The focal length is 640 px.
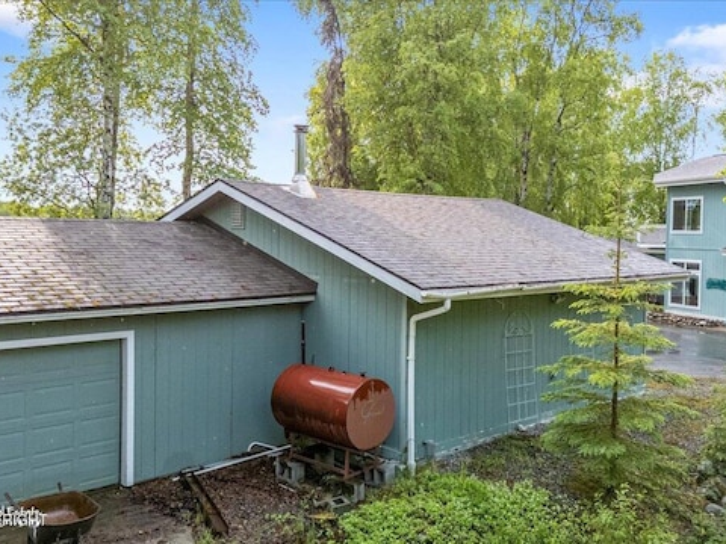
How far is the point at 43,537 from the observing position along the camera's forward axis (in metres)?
5.89

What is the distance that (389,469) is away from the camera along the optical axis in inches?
303

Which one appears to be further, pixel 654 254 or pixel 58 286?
pixel 654 254

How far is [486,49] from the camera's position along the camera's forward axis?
68.3 ft

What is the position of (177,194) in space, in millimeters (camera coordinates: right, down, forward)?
(-6143, -2591, 21477)

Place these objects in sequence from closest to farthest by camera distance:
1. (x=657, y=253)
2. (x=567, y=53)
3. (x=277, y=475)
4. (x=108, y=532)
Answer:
(x=108, y=532), (x=277, y=475), (x=567, y=53), (x=657, y=253)

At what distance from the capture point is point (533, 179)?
22344 millimetres

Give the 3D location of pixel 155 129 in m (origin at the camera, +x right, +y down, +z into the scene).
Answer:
(-6.70, -4.62, 20.91)

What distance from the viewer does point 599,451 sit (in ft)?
22.3

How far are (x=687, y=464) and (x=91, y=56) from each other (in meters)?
17.7

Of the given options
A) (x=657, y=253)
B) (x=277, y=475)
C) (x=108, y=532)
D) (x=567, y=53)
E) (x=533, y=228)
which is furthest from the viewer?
(x=657, y=253)

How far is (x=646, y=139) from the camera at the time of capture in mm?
36707

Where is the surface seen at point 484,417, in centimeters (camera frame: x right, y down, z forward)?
(181, 216, 935)

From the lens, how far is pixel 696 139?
123 ft

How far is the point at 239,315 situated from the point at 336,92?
53.6ft

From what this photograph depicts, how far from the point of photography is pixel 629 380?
6843 mm

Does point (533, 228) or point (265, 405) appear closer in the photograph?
point (265, 405)

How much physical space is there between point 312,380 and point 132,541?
2.64m

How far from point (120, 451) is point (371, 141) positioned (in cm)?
1622

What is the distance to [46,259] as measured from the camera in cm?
806

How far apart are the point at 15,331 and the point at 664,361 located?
1525 centimetres

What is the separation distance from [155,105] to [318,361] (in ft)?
46.5

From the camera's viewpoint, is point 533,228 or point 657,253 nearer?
point 533,228
